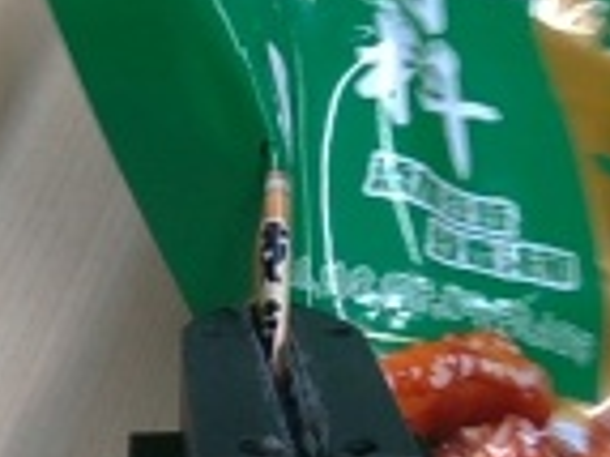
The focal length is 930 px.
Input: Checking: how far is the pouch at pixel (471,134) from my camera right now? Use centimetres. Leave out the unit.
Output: 14.7
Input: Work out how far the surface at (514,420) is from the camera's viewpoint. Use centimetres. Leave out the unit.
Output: 11.9
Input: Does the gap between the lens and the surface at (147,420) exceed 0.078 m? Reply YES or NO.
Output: YES
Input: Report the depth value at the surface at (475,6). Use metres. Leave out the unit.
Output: 0.163
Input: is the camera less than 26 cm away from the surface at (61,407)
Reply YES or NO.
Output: YES
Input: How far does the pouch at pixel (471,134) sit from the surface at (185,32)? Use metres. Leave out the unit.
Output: 0.053
